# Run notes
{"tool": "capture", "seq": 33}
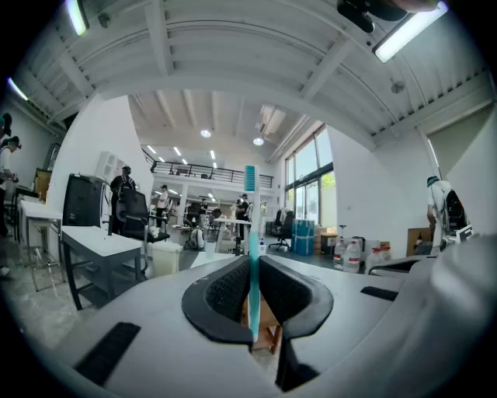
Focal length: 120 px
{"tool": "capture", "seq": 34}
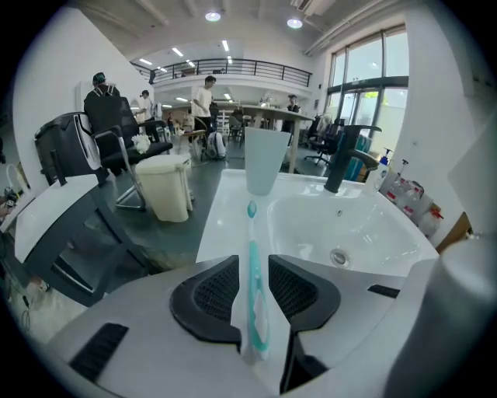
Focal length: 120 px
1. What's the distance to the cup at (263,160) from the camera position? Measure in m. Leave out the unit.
0.19
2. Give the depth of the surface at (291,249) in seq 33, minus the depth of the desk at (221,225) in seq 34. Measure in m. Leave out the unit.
2.76
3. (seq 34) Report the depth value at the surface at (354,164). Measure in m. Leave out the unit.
1.71
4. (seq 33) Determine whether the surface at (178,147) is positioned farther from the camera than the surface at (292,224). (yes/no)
yes
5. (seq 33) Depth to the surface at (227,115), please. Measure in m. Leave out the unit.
5.06
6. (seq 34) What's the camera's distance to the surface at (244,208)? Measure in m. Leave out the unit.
0.21
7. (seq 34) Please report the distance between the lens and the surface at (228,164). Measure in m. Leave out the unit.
1.67
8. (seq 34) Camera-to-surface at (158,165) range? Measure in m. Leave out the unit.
0.50
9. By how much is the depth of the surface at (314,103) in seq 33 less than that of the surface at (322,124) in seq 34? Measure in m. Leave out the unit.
2.06
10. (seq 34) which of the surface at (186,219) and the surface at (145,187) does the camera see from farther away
surface at (186,219)
